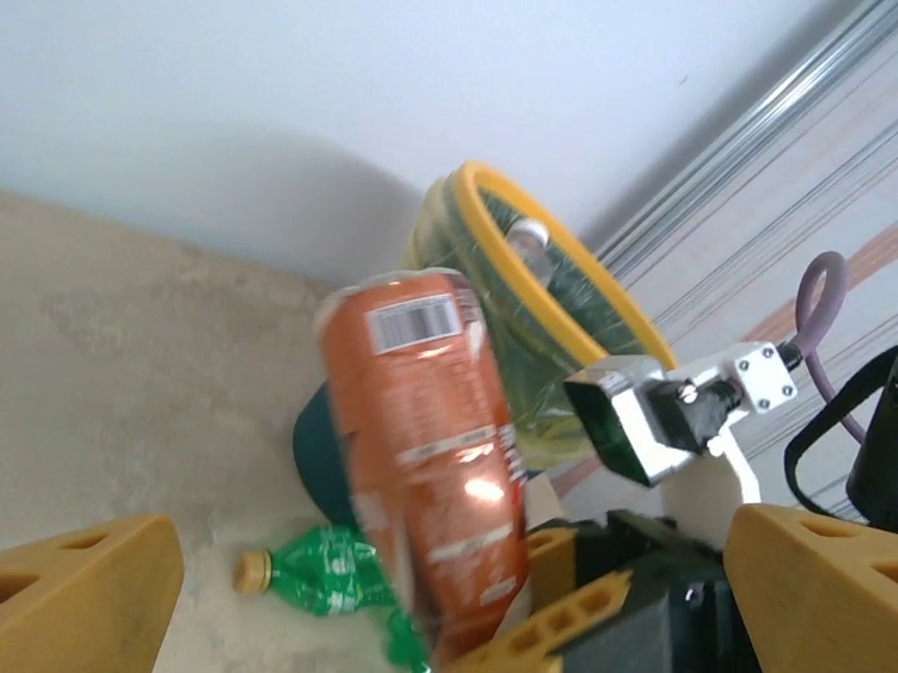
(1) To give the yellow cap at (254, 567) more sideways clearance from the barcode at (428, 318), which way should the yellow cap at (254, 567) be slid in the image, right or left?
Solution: left
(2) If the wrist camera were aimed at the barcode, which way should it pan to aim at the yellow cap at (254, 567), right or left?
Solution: left
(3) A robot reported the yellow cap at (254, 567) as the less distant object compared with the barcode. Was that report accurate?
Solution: no
